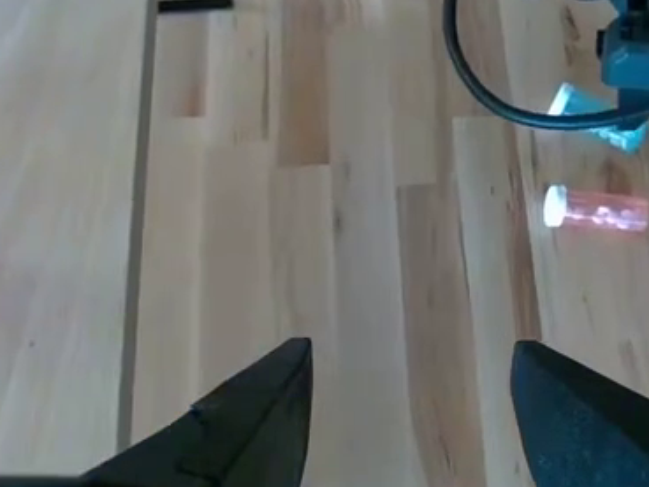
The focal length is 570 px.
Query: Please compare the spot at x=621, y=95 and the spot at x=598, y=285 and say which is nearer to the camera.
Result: the spot at x=621, y=95
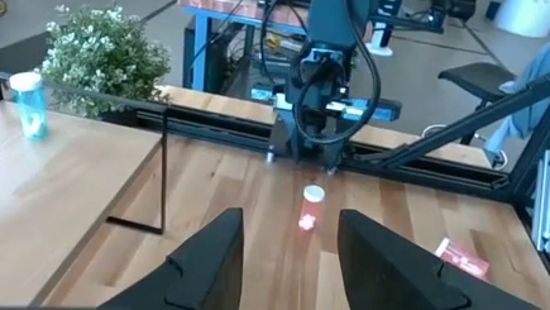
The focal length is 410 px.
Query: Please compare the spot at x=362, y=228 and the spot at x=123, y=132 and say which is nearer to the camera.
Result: the spot at x=362, y=228
